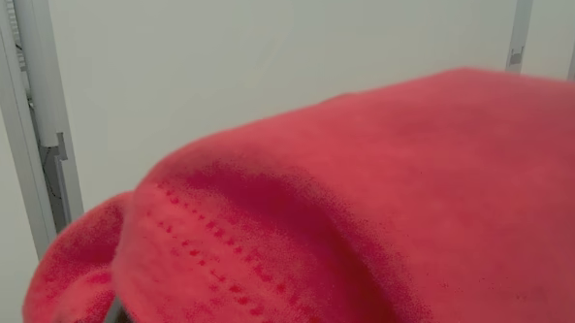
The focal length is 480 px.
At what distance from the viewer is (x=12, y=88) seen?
47.8 cm

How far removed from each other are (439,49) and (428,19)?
6.7cm

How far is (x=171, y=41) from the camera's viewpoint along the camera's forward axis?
1.961 feet

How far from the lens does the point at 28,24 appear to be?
0.48 metres

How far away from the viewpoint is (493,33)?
103.2cm

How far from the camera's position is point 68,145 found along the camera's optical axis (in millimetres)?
534

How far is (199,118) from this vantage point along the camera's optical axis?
0.65 metres

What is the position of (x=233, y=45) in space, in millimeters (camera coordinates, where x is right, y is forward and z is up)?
(-74, 659, 153)

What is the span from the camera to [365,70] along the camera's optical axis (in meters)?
0.83

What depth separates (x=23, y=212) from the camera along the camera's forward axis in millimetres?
508

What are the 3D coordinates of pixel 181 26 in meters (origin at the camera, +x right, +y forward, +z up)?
(-0.131, 0.604, 0.167)

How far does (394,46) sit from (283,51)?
0.746 ft

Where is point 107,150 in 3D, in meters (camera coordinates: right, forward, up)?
(-0.222, 0.569, 0.016)

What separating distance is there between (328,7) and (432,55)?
269 millimetres

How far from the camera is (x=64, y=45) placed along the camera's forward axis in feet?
1.68
